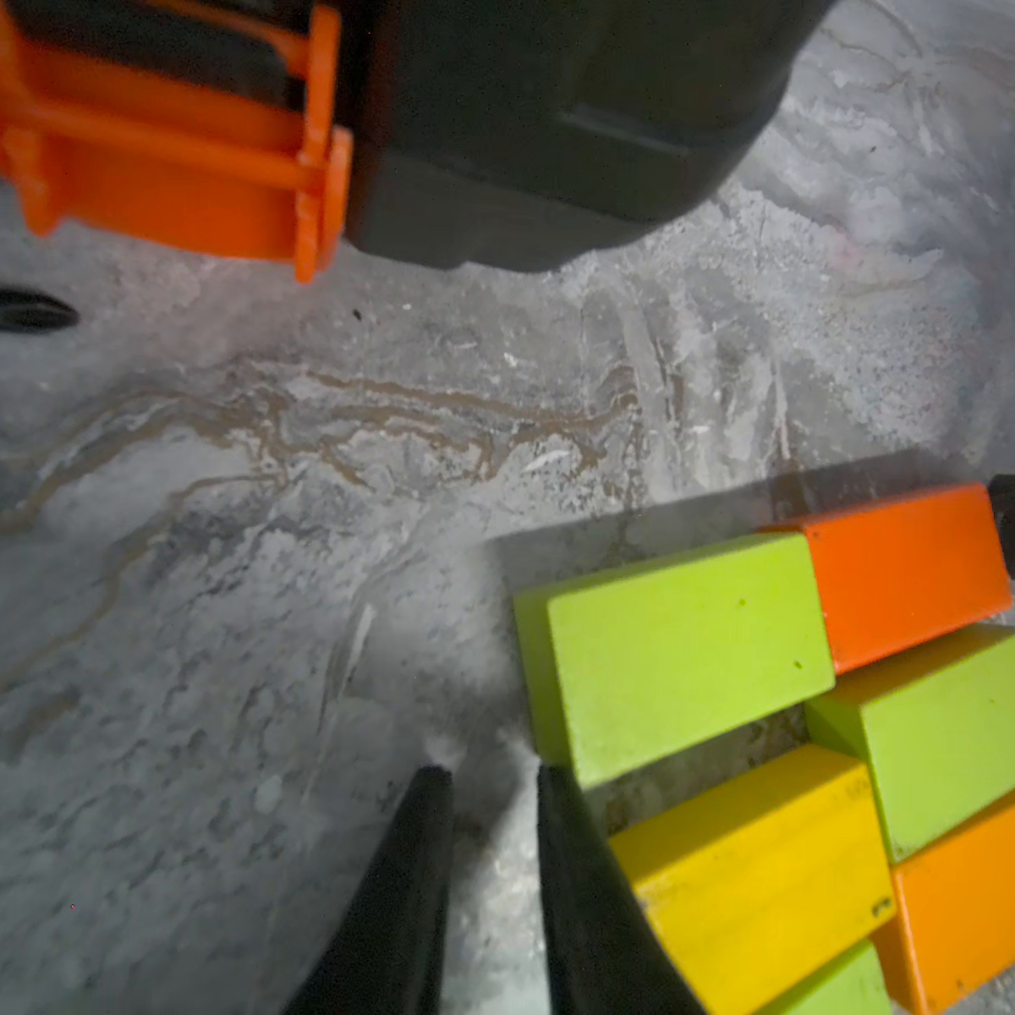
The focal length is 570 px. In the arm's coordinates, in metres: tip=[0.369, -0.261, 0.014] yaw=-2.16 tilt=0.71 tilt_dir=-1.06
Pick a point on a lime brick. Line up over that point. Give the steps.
Lime brick: at (849, 981)
Spot straight below the gripper: (487, 791)
Error right in the picture ~ 0.067 m
Error up in the picture ~ -0.036 m
Picture right, in the arm's axes = (cos(yaw), sin(yaw)) = (cos(-2.16), sin(-2.16)) = (-0.556, -0.831)
Picture up, in the arm's axes = (-sin(yaw), cos(yaw)) = (0.831, -0.556)
Move = error right * picture right + error up * picture up = 0.067 * (-0.556, -0.831) + (-0.036) * (0.831, -0.556) = (-0.067, -0.036) m
New position = tip + move = (0.369, -0.261) + (-0.067, -0.036) = (0.302, -0.297) m
Length of the move = sqrt((-0.067)**2 + (-0.036)**2) = 0.076 m
Lined up already (within 0.02 m)? 0.076 >= 0.02, so no
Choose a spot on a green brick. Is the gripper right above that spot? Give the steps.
Green brick: at (674, 646)
Spot straight below the gripper: (487, 791)
Error right in the picture ~ 0.030 m
Error up in the picture ~ 0.024 m
Picture right, in the arm's axes = (cos(yaw), sin(yaw)) = (cos(-2.16), sin(-2.16)) = (-0.556, -0.831)
Picture up, in the arm's axes = (-sin(yaw), cos(yaw)) = (0.831, -0.556)
Move = error right * picture right + error up * picture up = 0.030 * (-0.556, -0.831) + 0.024 * (0.831, -0.556) = (0.003, -0.038) m
New position = tip + move = (0.369, -0.261) + (0.003, -0.038) = (0.372, -0.299) m
Length of the move = sqrt(0.003**2 + (-0.038)**2) = 0.038 m
Lined up (within 0.02 m)? 0.038 >= 0.02, so no
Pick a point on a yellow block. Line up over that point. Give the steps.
Yellow block: at (759, 879)
Spot straight below the gripper: (487, 791)
Error right in the picture ~ 0.046 m
Error up in the picture ~ -0.015 m
Picture right, in the arm's axes = (cos(yaw), sin(yaw)) = (cos(-2.16), sin(-2.16)) = (-0.556, -0.831)
Picture up, in the arm's axes = (-sin(yaw), cos(yaw)) = (0.831, -0.556)
Move = error right * picture right + error up * picture up = 0.046 * (-0.556, -0.831) + (-0.015) * (0.831, -0.556) = (-0.038, -0.030) m
New position = tip + move = (0.369, -0.261) + (-0.038, -0.030) = (0.331, -0.291) m
Length of the move = sqrt((-0.038)**2 + (-0.030)**2) = 0.048 m
Lined up already (within 0.02 m)? 0.048 >= 0.02, so no
